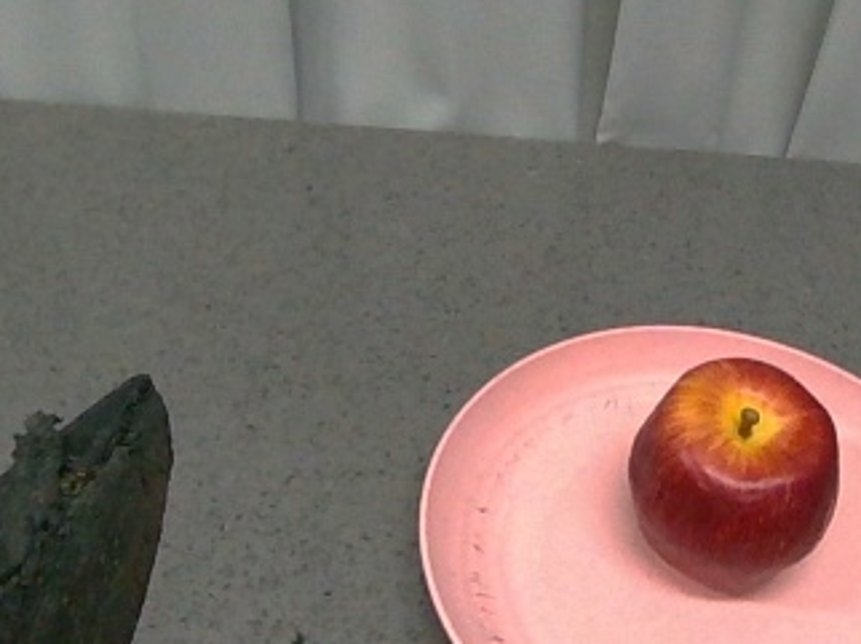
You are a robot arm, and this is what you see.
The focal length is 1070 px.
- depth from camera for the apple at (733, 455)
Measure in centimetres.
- roughly 38.4 centimetres
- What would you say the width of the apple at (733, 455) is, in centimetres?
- roughly 7.4 centimetres
